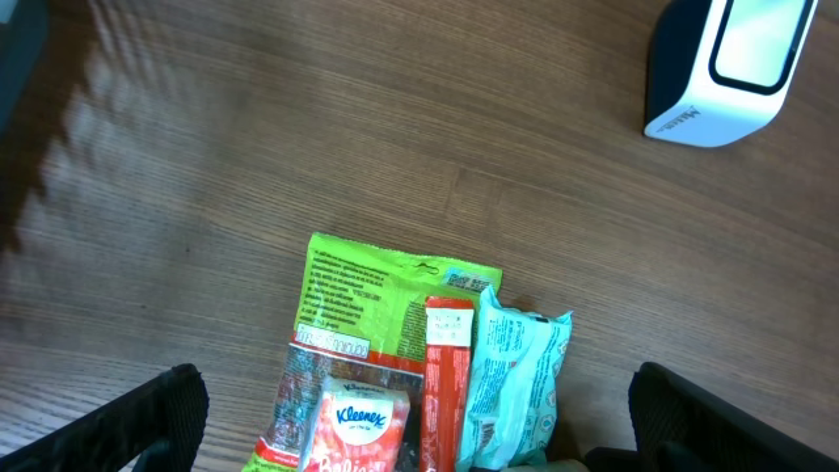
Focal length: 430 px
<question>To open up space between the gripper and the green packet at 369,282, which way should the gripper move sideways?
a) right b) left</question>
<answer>a</answer>
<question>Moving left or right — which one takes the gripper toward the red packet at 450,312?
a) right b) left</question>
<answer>a</answer>
